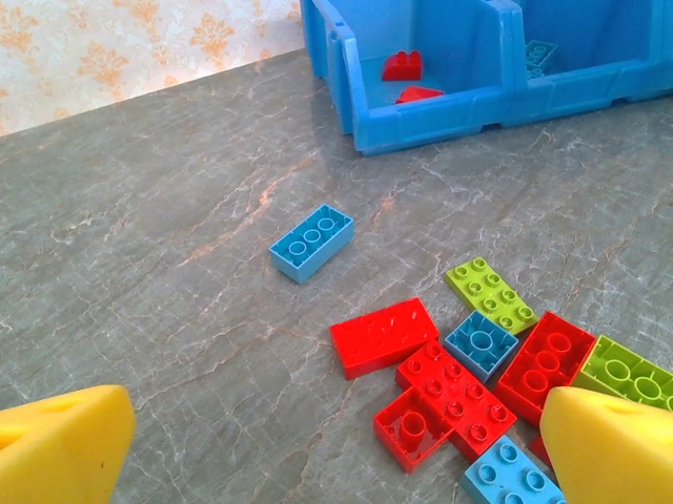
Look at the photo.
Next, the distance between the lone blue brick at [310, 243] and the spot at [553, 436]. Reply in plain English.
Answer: The estimated distance from the spot at [553, 436] to the lone blue brick at [310, 243] is 23.7 centimetres.
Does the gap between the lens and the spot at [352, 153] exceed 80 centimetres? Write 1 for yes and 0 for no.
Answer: 0
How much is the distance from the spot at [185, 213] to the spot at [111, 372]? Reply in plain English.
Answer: As the crow flies, the spot at [185, 213] to the spot at [111, 372] is 15.4 centimetres.
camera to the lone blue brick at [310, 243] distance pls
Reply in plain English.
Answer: From the lens, the lone blue brick at [310, 243] is about 31.3 centimetres away.
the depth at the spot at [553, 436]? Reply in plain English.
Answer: From the lens, the spot at [553, 436] is about 9.0 centimetres away.
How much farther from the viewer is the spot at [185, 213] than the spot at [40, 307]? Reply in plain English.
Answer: The spot at [185, 213] sits deeper in the scene than the spot at [40, 307], by 6.0 centimetres.
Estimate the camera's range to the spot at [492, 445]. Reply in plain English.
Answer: Looking through the camera, the spot at [492, 445] is about 21.5 centimetres away.
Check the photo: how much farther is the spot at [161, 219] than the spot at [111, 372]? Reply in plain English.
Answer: The spot at [161, 219] is farther from the camera than the spot at [111, 372] by 9.6 centimetres.
